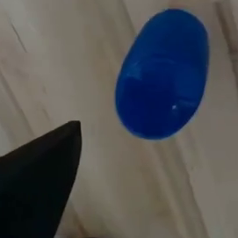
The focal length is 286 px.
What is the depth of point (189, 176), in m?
0.244
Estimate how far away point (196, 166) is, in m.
0.240
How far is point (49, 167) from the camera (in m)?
0.077
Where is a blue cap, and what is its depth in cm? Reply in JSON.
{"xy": [163, 73], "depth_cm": 12.1}
